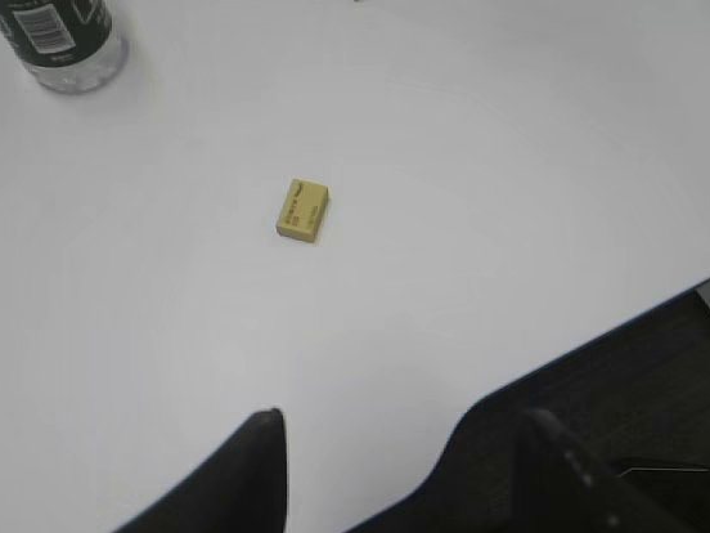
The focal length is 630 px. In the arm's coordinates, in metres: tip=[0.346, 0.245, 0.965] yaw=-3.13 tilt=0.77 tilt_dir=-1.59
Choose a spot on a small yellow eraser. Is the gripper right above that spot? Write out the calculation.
Small yellow eraser: at (305, 205)
Going straight down, the gripper lands at: (377, 511)
Error right in the picture ≈ -0.043 m
Error up in the picture ≈ 0.160 m
Picture right, in the arm's axes = (cos(yaw), sin(yaw)) = (cos(-3.13), sin(-3.13)) = (-1.000, -0.012)
Picture up, in the arm's axes = (-sin(yaw), cos(yaw)) = (0.012, -1.000)
Move = error right × picture right + error up × picture up = -0.043 × (-1.000, -0.012) + 0.160 × (0.012, -1.000) = (0.045, -0.159) m
Goal = tip + move = (0.346, 0.245) + (0.045, -0.159) = (0.391, 0.086) m
Length of the move = √(0.045² + (-0.159)²) = 0.165 m
Lined up (within 0.02 m)? 0.165 ≥ 0.02, so no
